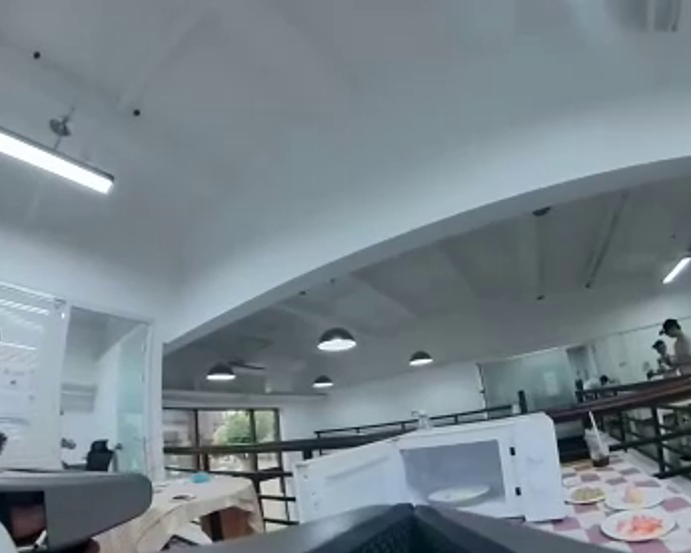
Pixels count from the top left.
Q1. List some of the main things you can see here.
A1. Microwave, plates of food, drink cup, hanging lamps, railings, people

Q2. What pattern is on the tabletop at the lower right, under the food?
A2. A checkered pattern

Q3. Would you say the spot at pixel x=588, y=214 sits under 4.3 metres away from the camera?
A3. Yes.

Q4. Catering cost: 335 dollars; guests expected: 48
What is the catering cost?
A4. 335 dollars

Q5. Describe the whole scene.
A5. This is an indoor space with a high white ceiling, a wide arch and several hanging lamps. An open white appliance stands near plates of food and a drink on a table. Dark railings run behind it, and a few people are in the background on the right.

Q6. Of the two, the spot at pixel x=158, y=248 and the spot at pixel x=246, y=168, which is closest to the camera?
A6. The spot at pixel x=246, y=168.

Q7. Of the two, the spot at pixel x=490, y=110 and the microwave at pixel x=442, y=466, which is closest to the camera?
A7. The microwave at pixel x=442, y=466.

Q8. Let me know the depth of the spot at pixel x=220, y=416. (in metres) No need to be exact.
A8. 5.2 metres.

